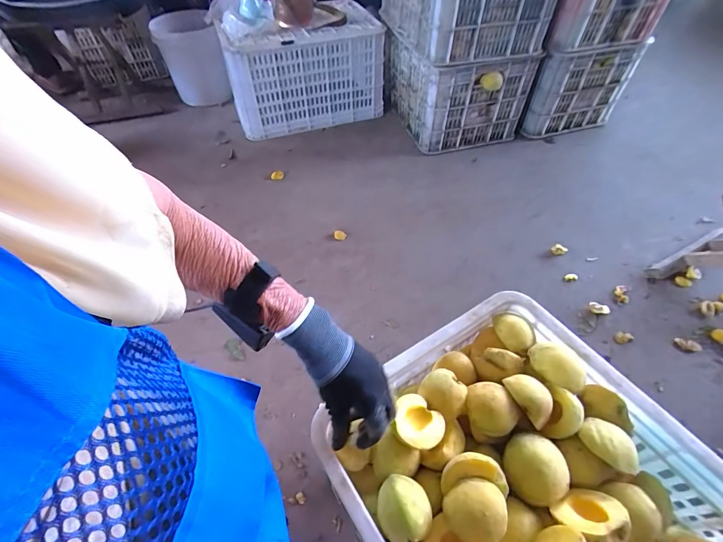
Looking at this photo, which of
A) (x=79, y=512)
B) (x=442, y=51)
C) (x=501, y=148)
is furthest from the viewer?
(x=501, y=148)

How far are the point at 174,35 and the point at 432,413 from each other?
1.352 m

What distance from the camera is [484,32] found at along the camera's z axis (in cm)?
97.4

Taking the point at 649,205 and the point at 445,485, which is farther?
the point at 649,205

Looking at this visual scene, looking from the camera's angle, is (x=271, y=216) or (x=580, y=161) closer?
(x=271, y=216)

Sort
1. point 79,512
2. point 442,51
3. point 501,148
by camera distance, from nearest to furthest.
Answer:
1. point 79,512
2. point 442,51
3. point 501,148

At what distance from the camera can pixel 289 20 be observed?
1.083 metres

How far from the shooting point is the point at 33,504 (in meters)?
0.116

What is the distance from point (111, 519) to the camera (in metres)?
0.137

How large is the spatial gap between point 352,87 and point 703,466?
4.058 feet

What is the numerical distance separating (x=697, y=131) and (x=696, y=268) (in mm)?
665

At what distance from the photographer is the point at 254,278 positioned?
34.7cm

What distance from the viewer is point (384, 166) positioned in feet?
3.971

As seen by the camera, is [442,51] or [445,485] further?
[442,51]

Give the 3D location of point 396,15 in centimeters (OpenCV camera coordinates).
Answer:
(10.9, -79.0, 113.3)

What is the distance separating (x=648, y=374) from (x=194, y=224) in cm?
88.6

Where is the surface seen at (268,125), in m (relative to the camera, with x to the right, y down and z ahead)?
(-0.313, -0.489, 1.228)

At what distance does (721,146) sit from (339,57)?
125.2 cm

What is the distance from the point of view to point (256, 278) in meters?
0.348

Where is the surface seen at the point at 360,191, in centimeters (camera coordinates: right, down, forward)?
(-0.3, -24.4, 112.1)

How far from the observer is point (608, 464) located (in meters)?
0.398

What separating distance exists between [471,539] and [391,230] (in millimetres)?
747

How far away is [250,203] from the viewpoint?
1088 mm
